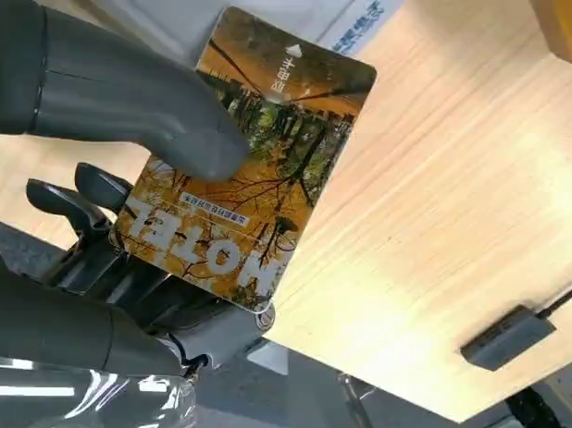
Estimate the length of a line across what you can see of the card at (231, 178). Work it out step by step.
Real size ~ 8.6 cm
Endpoints: (184, 279), (298, 38)
Size in pixels = sqrt((298 - 184)**2 + (279 - 38)**2) = 267 px
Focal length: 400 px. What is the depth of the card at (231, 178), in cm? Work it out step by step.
Distance = focal length * real size / size in pixels = 400 * 8.6 / 267 = 12.9 cm
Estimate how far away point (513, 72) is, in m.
0.222
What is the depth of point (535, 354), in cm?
45.2
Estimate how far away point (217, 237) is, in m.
0.125
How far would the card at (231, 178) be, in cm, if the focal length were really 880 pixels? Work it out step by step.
Distance = focal length * real size / size in pixels = 880 * 8.6 / 267 = 28.3 cm
